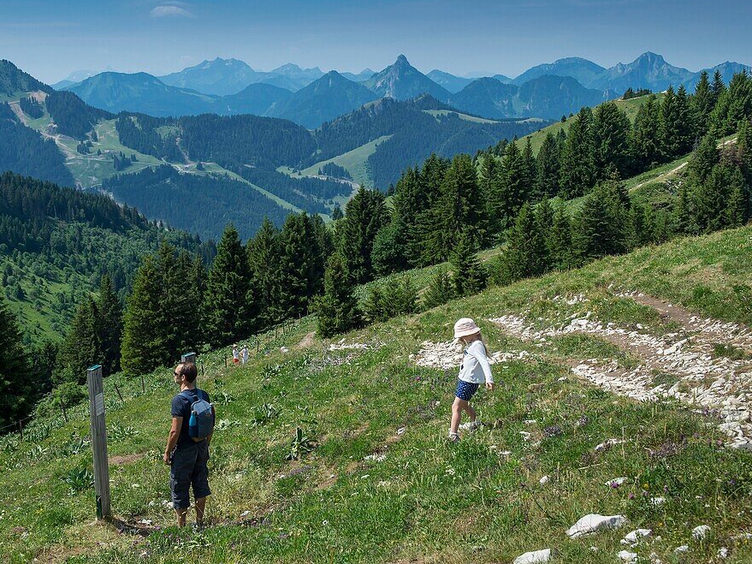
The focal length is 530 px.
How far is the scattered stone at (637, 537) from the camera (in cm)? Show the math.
Endpoints: (621, 543), (650, 529)
Actual size: about 38.2 cm
Size in pixels = sqrt((650 - 621)^2 + (543 - 529)^2) = 32 px
Depth = focal length * actual size / size in pixels = 530 * 38.2 / 32 = 632.7 cm
